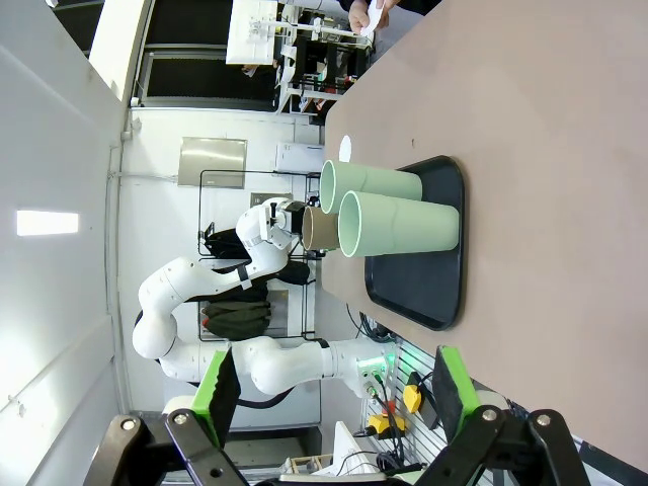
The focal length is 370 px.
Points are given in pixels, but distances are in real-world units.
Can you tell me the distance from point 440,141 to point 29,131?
2.515 metres

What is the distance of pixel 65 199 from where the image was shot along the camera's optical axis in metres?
2.456

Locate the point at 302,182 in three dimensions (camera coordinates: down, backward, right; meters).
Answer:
(-0.905, -4.415, -0.288)

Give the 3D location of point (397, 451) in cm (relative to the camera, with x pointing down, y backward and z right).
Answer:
(52.1, -88.3, 19.2)

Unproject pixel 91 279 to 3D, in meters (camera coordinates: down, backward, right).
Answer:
(0.223, -3.095, -2.294)

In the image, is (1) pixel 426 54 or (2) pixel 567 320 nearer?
(2) pixel 567 320

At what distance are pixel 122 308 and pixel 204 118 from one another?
2.467 metres

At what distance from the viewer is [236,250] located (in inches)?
159.01

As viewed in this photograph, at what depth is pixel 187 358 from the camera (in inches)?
36.66

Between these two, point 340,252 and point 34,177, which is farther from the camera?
point 34,177

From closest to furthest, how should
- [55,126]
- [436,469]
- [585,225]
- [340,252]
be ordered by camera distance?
[436,469]
[585,225]
[340,252]
[55,126]

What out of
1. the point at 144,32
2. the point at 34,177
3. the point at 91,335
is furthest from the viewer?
the point at 144,32

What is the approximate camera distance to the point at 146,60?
3.816 m

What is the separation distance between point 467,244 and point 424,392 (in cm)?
47.7

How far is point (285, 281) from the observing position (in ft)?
13.694

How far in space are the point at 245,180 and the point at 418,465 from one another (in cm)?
396.1

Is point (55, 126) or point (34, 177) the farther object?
point (55, 126)

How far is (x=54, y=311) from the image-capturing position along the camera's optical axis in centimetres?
227.3

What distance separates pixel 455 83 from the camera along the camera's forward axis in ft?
1.613

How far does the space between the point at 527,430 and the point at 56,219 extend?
10.181 feet

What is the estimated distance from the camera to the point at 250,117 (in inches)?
165.69

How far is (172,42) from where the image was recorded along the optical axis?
12.685ft

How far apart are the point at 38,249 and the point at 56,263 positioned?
1.013 ft
